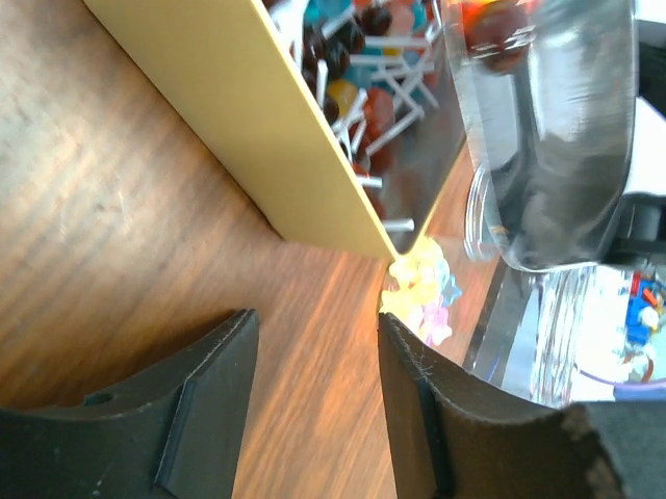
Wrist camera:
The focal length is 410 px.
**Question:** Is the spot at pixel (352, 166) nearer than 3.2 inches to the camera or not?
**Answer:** nope

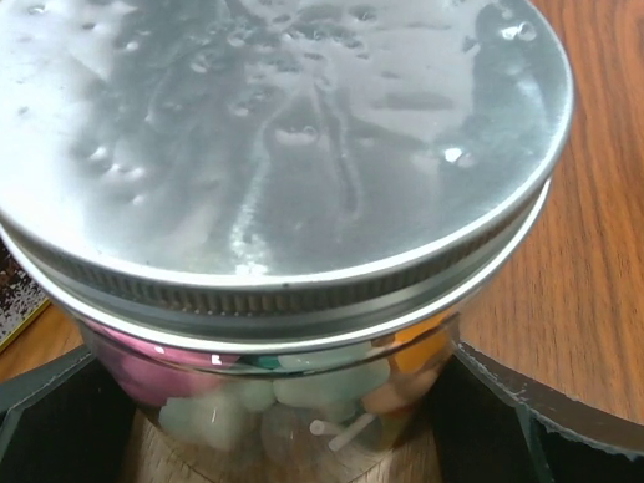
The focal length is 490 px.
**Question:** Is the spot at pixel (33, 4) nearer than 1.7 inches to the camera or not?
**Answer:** nope

